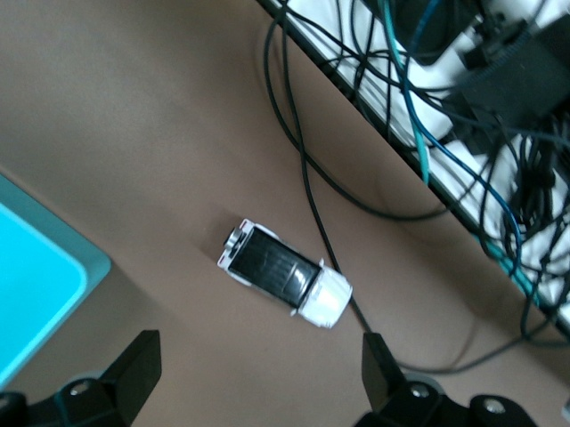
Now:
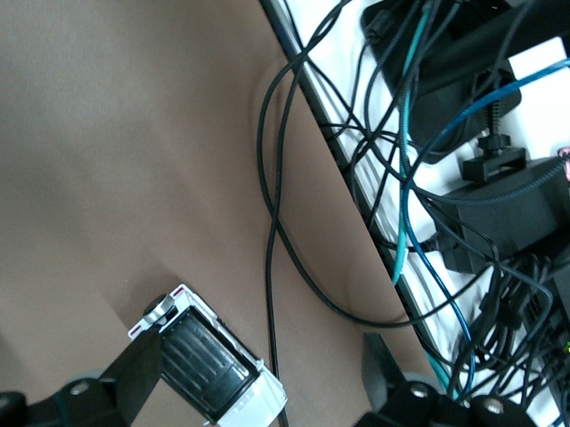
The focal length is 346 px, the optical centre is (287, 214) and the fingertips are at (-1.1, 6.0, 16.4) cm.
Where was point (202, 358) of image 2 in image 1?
[274, 263]
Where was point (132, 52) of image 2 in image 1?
[155, 57]
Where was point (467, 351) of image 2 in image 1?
[511, 224]
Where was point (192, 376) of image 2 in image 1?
[271, 277]
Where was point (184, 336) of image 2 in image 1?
[255, 250]
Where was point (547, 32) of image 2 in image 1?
out of view
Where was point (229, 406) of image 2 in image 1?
[305, 297]
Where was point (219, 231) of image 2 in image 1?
[261, 174]
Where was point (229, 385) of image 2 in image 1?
[300, 281]
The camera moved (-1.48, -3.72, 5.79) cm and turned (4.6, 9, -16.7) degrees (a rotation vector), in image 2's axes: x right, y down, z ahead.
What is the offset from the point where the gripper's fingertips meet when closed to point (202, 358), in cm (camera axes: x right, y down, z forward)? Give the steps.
Match in image 1: (274, 263)
Lens distortion: small
Without the rotation = (274, 263) rotated by (-4.6, -9, 16.7) degrees = (201, 279)
Disparity in y = 279 − 358 = -79 px
Pixels from centre = 279 − 214 = 65 px
Depth = (focal length × move down − pixels from centre × move ahead) / disparity = (346 × (-3.72) − 65 × 5.79) / (-79) = (-1287.12 − 376.35) / (-79) = -1663.47 / (-79) = 21.1 cm
Right of the camera = (x − centre x) × depth / focal length = (202 − 287) × 21.1 / 346 = -5.2 cm
Down from the camera = (y − centre y) × depth / focal length = (358 − 214) × 21.1 / 346 = 8.8 cm
Offset = (right, down, depth) − fingertips = (-5.2, 8.8, 21.1) − (-1.1, 6.0, 16.4) = (-4.1, 2.8, 4.7) cm
Would the fingertips close on that exact spot? no
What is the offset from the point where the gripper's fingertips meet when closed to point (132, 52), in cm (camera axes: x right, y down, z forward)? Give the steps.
Match in image 1: (155, 57)
Lens distortion: small, but there's too little parallax to triangulate reliably
Depth ≈ 23.6 cm
Right of the camera ≈ -10.7 cm
Down from the camera ≈ -11.2 cm
Offset = (right, down, depth) − fingertips = (-10.7, -11.2, 23.6) − (-1.1, 6.0, 16.4) = (-9.6, -17.2, 7.2) cm
Would the fingertips close on that exact spot? no
